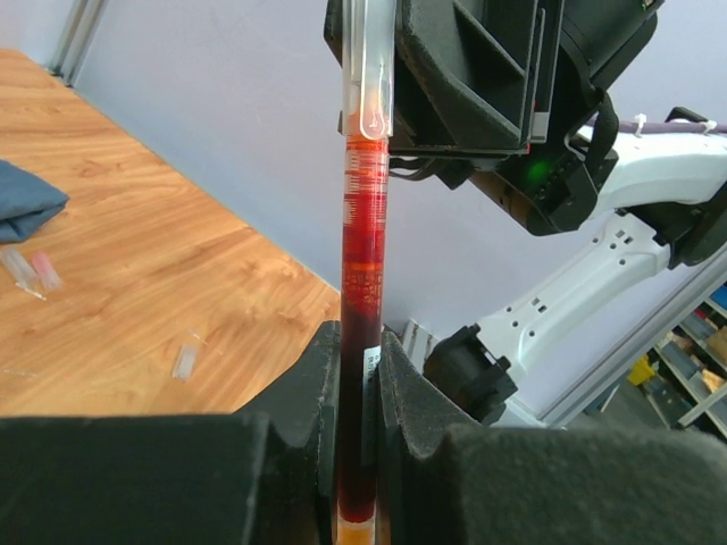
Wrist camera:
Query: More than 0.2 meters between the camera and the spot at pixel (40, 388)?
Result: yes
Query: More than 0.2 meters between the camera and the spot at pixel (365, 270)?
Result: no
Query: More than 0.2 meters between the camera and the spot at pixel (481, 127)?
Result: no
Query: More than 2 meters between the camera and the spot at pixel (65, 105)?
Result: no
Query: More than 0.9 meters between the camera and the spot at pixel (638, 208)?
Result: no
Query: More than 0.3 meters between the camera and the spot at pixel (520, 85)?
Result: no
